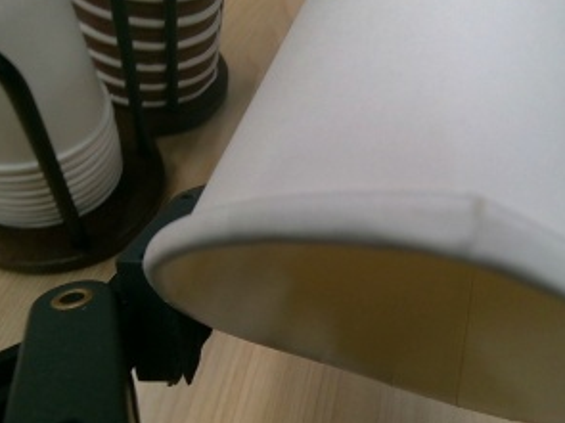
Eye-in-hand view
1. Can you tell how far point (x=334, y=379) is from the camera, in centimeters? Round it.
About 21 cm
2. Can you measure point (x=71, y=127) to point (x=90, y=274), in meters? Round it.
About 0.08 m
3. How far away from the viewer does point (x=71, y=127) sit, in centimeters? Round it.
About 18 cm
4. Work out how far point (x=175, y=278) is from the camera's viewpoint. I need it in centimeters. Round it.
About 7 cm
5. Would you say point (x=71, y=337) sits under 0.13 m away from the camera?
Yes
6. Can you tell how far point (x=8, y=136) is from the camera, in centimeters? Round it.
About 17 cm
